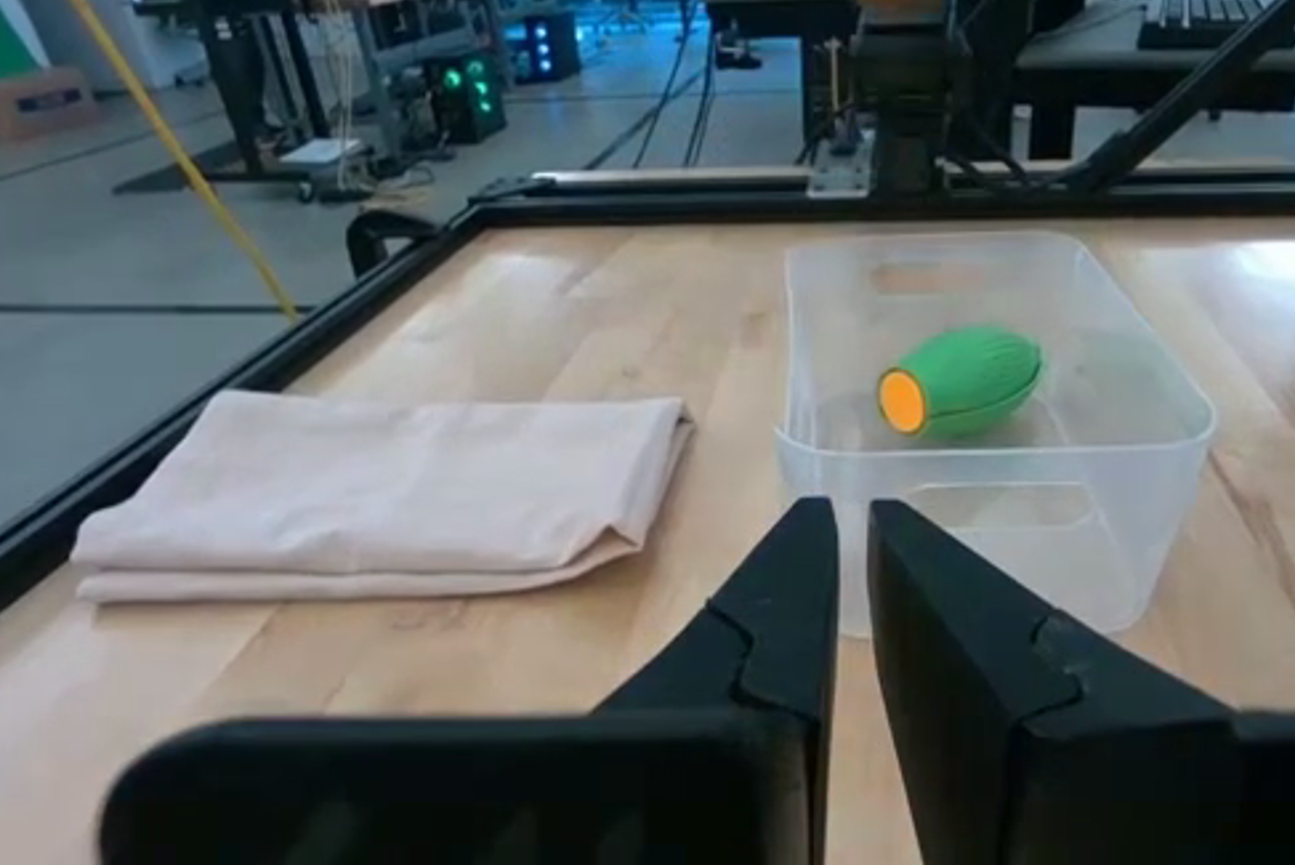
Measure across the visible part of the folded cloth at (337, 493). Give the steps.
Actual span: about 22.3 cm
Edges: (130, 497), (665, 488)
Span in pixels = sqrt((665 - 130)^2 + (497 - 488)^2) = 535 px
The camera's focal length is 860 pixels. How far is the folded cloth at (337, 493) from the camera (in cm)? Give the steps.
Distance = focal length * actual span / span in pixels = 860 * 22.3 / 535 = 35.8 cm
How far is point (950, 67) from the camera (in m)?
0.63
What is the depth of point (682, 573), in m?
0.33
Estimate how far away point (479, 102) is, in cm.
415.6
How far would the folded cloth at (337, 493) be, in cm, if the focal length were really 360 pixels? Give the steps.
Distance = focal length * actual span / span in pixels = 360 * 22.3 / 535 = 15.0 cm
